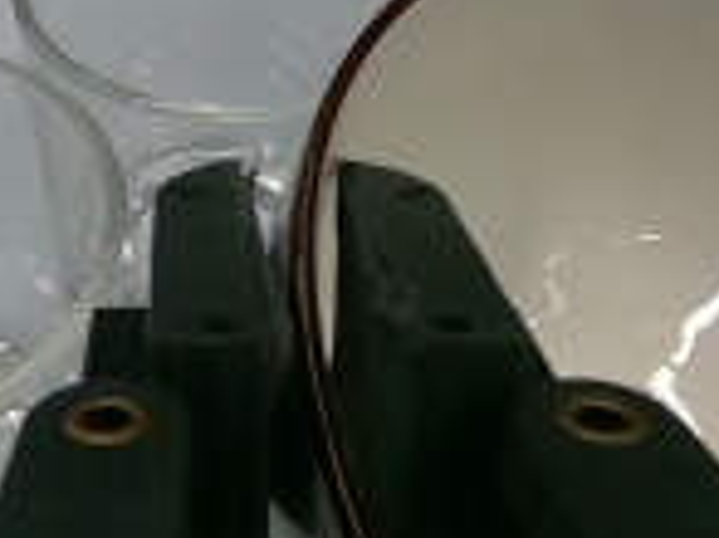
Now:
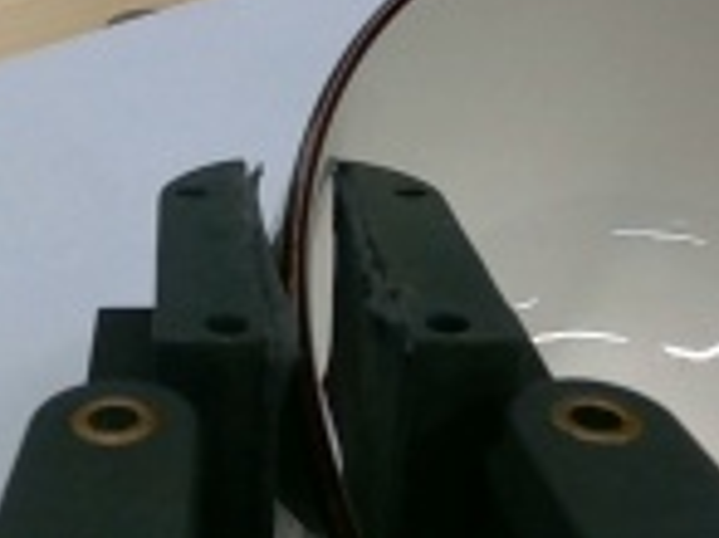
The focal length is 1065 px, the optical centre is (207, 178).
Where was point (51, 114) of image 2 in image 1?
out of view
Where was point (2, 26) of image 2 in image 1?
out of view
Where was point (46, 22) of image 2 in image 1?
out of view
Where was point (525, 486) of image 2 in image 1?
on the gripper
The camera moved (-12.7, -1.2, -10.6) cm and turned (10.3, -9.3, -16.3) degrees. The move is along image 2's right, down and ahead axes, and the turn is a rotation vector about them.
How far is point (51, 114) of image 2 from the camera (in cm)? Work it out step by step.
Match in image 1: out of view, so can't triangulate
Depth: about 44.0 cm
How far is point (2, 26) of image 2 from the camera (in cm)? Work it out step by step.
Match in image 1: out of view, so can't triangulate
Depth: about 53.0 cm
